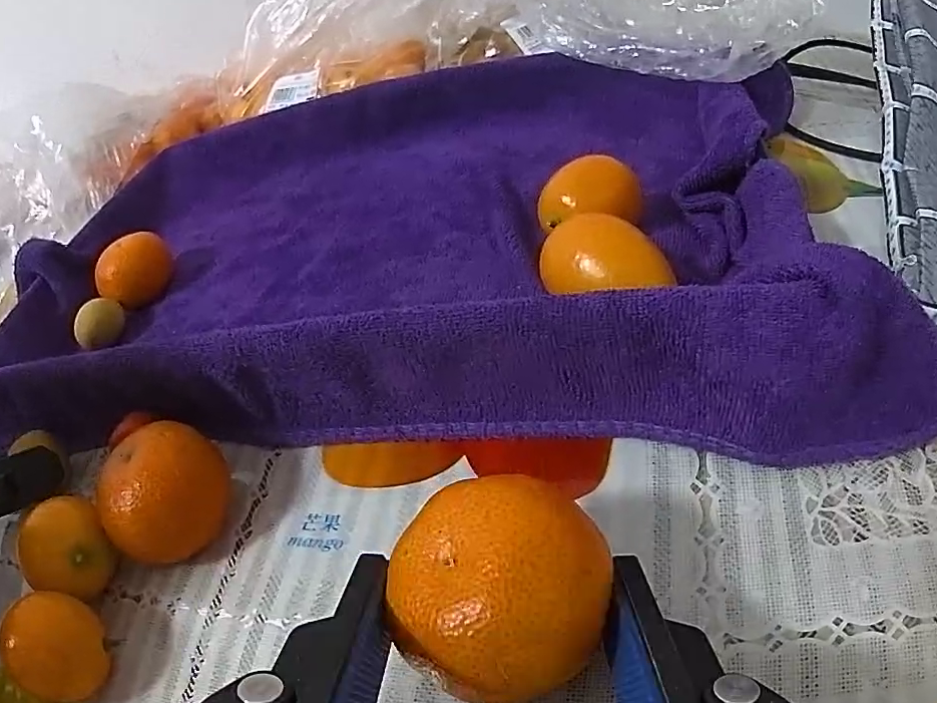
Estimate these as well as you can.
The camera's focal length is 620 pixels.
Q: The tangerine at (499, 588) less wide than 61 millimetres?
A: Yes
